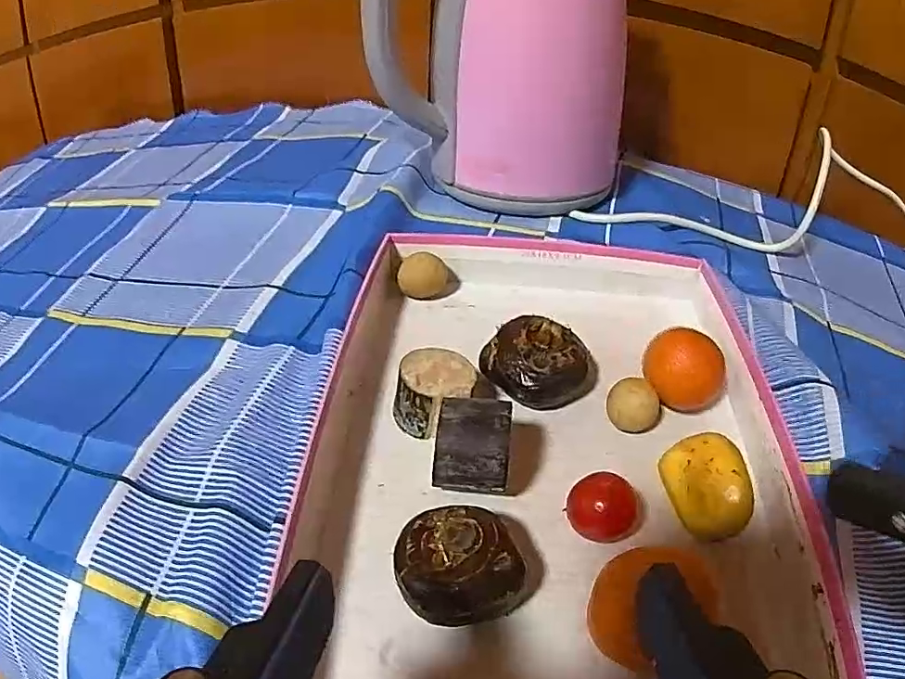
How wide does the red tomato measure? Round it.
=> 3 cm
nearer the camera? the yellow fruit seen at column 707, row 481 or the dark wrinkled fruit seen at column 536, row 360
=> The yellow fruit
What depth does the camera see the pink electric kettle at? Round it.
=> 34 cm
